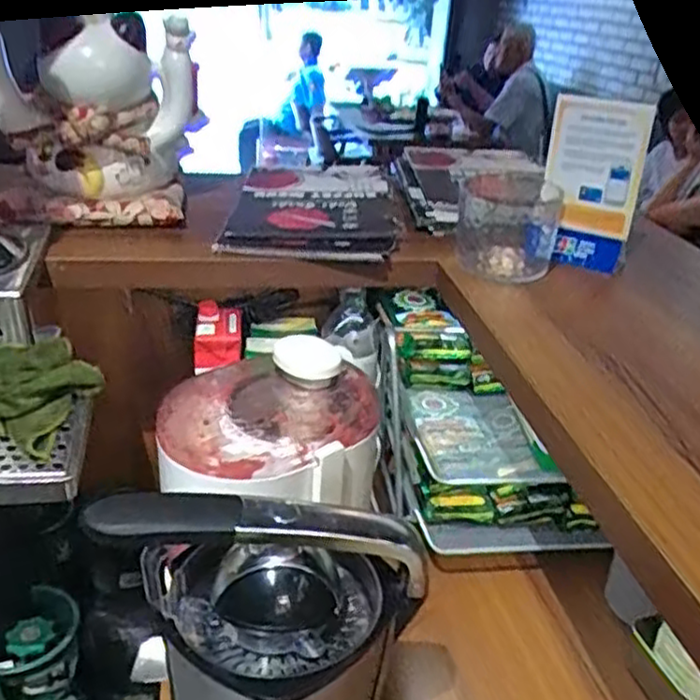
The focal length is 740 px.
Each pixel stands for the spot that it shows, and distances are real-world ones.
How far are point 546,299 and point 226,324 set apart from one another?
1.482 feet

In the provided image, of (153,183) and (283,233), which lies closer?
(283,233)

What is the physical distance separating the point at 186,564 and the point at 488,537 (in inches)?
16.74

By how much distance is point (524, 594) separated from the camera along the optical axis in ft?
2.764

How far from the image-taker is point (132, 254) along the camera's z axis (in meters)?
0.839

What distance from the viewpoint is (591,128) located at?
82.8 cm

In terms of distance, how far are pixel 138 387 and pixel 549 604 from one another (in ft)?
2.063

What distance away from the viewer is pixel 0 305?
2.333ft

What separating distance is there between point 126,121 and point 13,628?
2.132ft

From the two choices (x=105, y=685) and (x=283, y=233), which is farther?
(x=105, y=685)

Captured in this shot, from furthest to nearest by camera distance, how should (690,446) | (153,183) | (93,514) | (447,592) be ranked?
1. (153,183)
2. (447,592)
3. (690,446)
4. (93,514)

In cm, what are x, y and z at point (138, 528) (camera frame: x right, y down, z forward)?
(-13.7, 11.6, 47.8)

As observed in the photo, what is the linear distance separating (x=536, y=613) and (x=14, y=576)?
804 mm

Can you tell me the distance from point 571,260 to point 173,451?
0.513 m

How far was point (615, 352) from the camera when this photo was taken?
2.199 ft

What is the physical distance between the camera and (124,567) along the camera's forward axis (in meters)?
1.067

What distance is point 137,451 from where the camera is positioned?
1.149 meters

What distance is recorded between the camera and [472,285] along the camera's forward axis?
2.615 feet

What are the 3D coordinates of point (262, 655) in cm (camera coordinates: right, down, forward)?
(-6.2, 21.6, 51.9)

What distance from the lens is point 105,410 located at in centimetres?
107.9

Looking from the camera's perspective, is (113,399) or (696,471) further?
(113,399)

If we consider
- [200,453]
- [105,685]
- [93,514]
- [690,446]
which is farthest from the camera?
[105,685]

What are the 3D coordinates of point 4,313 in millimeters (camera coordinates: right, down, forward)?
(-339, -36, 721)
